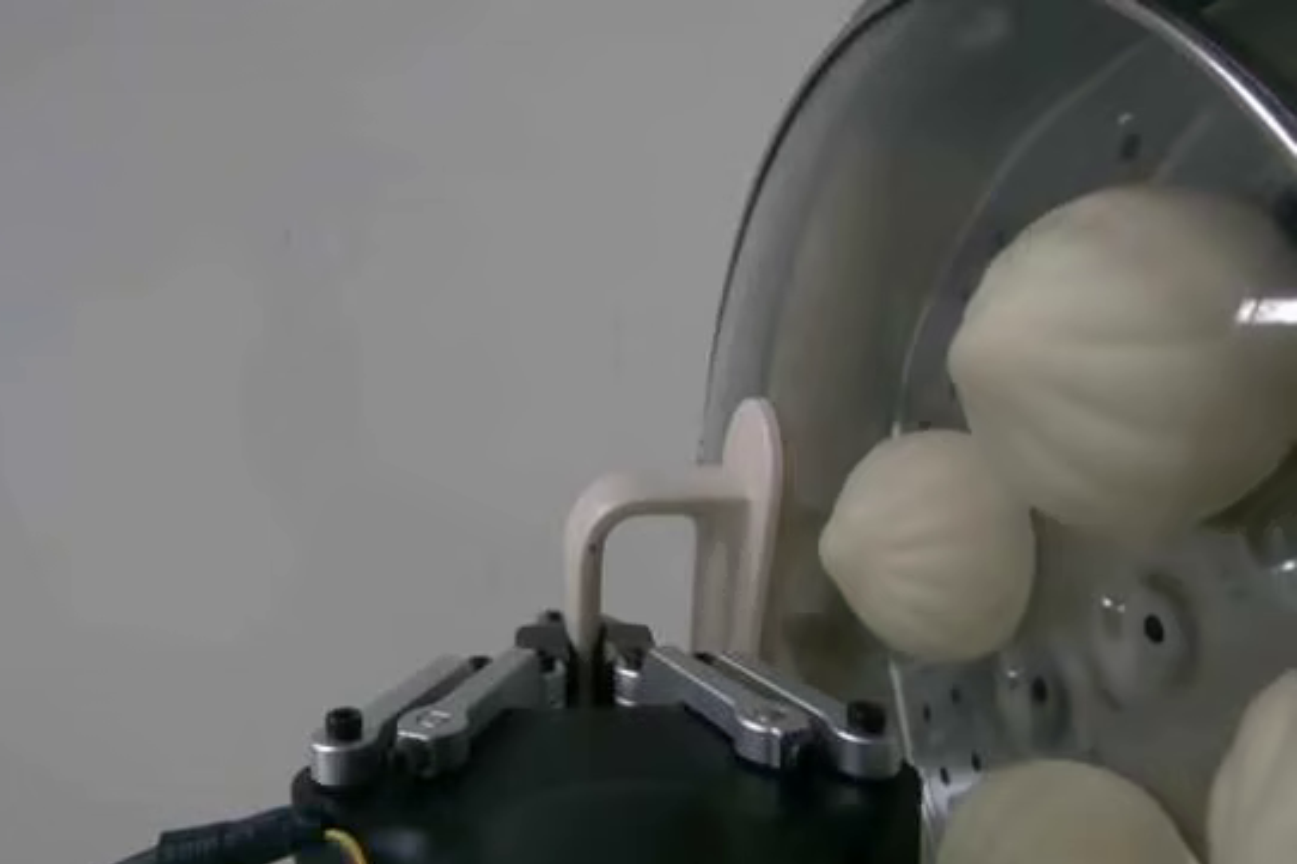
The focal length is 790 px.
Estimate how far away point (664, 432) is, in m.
0.532
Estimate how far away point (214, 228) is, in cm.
50.2
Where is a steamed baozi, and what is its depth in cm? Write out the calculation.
Position in the image: (927, 542)
Opposite edges: (863, 460), (1003, 642)
Size in pixels = sqrt((1003 - 863)**2 + (642 - 460)**2) = 230 px
True size ~ 6.8 cm
Distance from the camera = focal length * true size / size in pixels = 790 * 6.8 / 230 = 23.4 cm
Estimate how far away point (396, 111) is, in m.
0.496
